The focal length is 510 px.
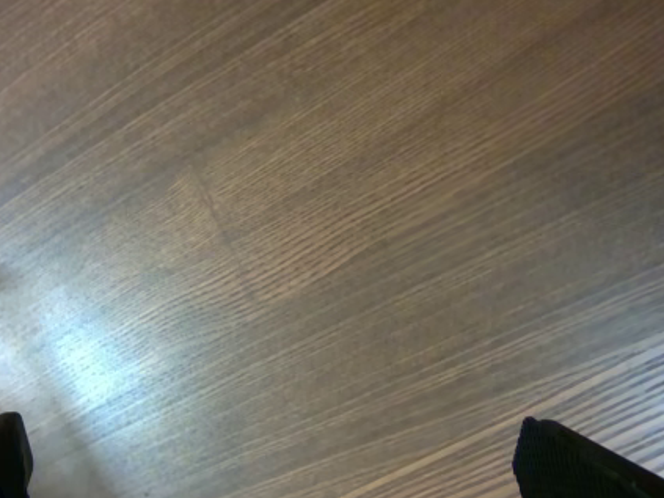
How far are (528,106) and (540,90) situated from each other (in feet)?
0.035

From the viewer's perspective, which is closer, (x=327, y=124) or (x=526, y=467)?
(x=526, y=467)

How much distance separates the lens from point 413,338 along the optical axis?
0.986 ft

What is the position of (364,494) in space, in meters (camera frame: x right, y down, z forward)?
(0.019, 0.146, 0.304)

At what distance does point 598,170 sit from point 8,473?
0.983 feet

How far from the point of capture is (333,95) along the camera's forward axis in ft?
1.001

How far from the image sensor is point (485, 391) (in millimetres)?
296

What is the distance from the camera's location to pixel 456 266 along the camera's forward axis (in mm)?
298

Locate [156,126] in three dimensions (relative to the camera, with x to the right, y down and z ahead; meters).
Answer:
(-0.113, -0.078, 0.317)

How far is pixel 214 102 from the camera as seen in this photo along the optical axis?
0.313 metres

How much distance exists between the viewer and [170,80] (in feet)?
1.036

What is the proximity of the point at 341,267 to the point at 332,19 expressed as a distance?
148mm

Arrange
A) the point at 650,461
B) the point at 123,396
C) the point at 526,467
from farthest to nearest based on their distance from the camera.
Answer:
the point at 123,396, the point at 650,461, the point at 526,467

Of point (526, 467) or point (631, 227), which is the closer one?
point (526, 467)

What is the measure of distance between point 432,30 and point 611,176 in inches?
5.03

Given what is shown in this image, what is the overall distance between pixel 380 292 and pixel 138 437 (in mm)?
182

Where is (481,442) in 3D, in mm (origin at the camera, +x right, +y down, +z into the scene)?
(84, 110, 297)

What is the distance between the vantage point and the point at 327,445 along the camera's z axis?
1.004ft

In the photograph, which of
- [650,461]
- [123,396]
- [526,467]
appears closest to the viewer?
[526,467]

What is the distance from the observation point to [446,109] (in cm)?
29.8

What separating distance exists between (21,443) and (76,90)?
297mm

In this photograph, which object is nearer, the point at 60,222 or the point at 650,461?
the point at 650,461

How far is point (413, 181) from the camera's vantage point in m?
0.300
